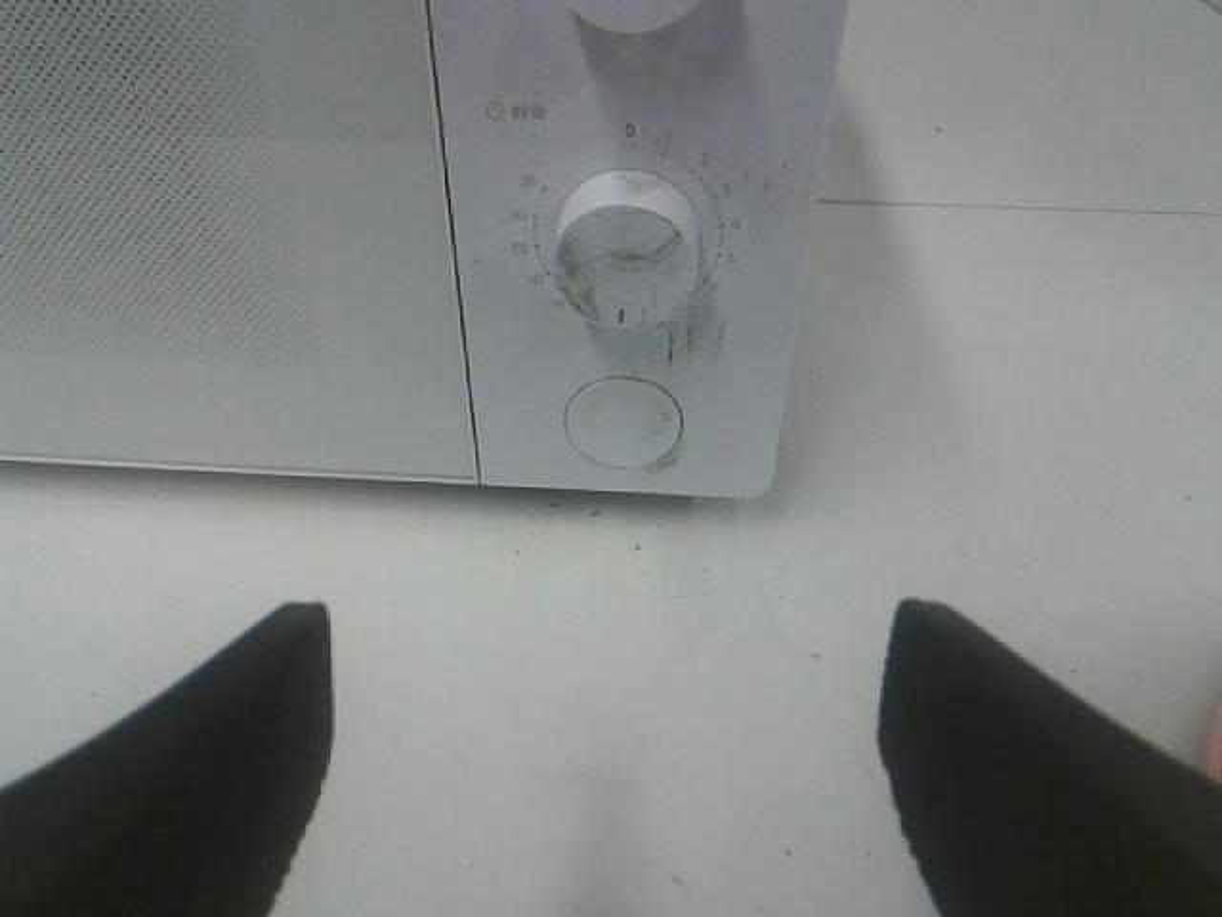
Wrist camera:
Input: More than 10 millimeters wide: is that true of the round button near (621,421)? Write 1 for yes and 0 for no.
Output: 1
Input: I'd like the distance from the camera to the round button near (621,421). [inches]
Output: Roughly 11.2 inches.
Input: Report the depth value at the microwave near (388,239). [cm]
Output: Depth: 25.4 centimeters.
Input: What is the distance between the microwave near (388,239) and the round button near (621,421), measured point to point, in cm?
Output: roughly 8.5 centimeters
